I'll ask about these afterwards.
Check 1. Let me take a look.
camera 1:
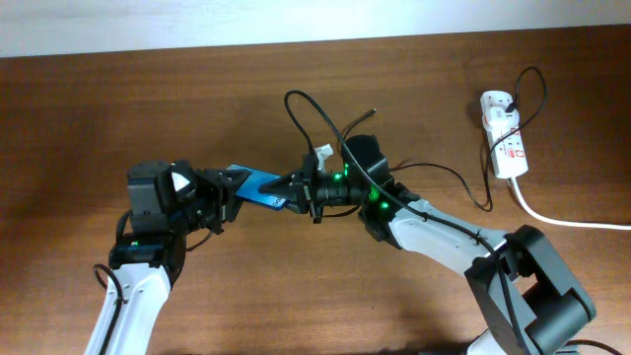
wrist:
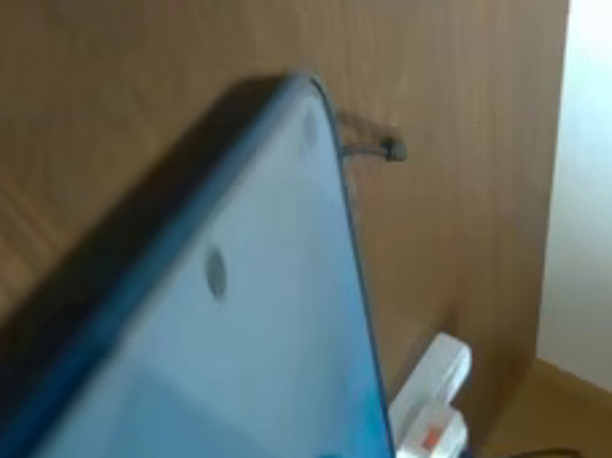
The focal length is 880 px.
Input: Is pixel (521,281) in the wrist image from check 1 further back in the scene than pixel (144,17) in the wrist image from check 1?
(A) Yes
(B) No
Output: A
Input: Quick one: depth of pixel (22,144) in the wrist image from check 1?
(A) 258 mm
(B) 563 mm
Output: A
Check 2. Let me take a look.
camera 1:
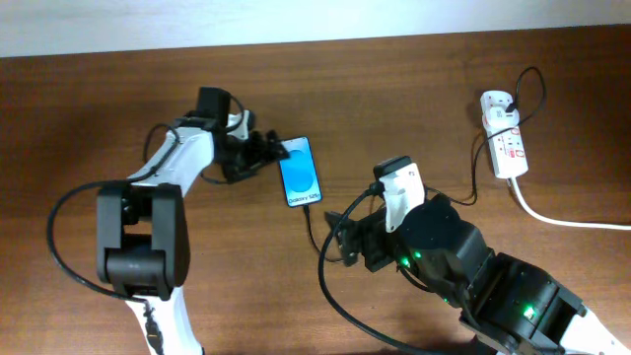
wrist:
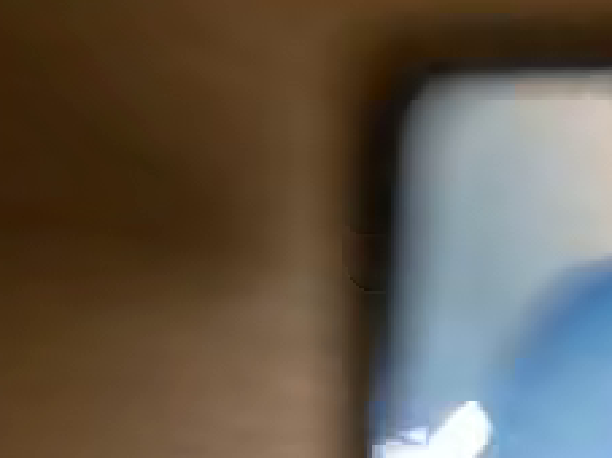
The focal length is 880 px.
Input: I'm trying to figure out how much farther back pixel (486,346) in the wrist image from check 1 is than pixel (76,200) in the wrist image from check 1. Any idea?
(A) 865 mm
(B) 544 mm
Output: B
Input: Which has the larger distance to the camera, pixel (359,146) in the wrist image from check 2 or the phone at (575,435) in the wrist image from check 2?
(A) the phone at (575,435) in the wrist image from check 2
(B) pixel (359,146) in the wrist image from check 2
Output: A
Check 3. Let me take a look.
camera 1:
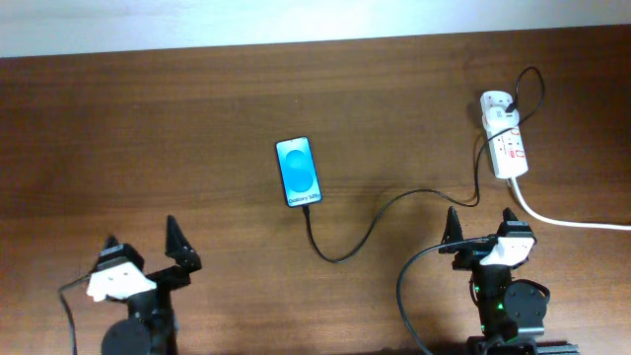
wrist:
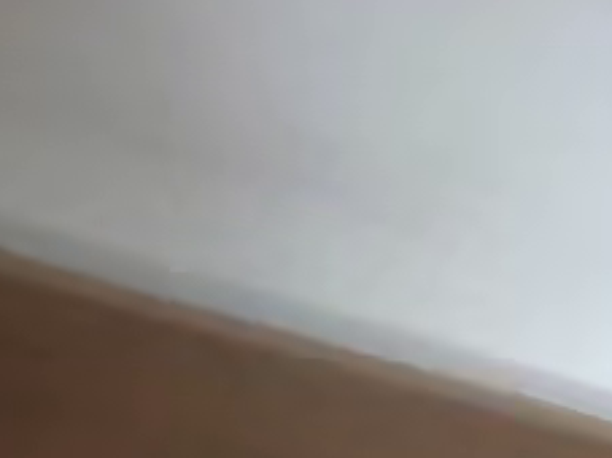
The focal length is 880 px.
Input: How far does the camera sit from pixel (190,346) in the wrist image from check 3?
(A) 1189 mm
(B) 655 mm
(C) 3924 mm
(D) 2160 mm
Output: B
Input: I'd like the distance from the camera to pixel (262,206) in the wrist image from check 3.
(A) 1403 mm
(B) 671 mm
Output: B
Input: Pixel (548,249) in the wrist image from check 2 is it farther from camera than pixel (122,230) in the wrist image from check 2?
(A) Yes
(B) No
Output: A
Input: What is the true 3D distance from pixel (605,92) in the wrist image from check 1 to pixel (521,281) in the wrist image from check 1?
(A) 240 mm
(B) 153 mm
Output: A
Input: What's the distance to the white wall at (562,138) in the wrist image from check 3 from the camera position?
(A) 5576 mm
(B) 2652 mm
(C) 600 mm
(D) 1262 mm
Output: C
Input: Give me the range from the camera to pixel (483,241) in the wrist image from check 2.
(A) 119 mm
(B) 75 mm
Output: A
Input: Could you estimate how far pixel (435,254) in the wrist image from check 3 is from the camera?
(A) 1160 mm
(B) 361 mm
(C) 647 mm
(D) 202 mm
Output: C
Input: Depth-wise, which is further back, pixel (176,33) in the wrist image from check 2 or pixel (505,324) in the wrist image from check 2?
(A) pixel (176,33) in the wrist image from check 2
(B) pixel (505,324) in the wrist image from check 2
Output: B
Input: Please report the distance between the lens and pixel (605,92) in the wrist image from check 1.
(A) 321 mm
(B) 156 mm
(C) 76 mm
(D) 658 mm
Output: D
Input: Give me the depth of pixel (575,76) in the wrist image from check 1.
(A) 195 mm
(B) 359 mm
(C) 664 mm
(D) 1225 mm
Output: C
